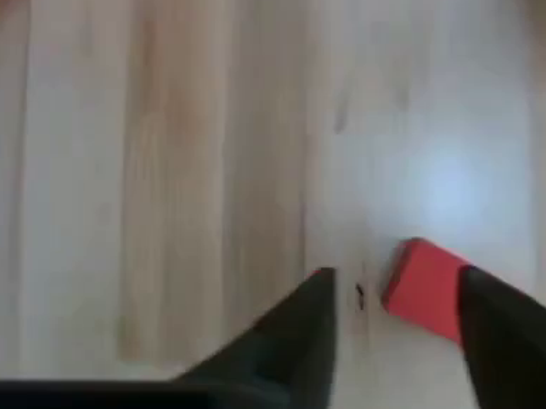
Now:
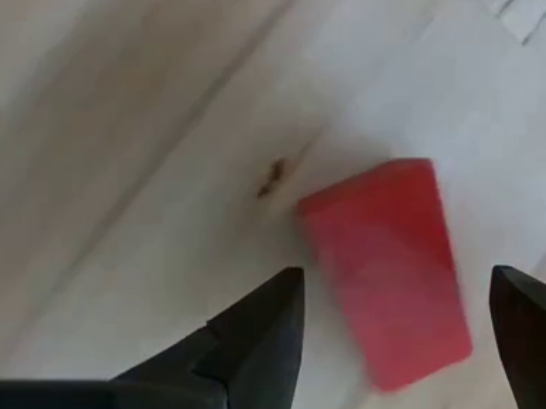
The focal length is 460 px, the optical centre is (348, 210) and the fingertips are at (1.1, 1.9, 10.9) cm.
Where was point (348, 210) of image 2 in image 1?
[406, 280]
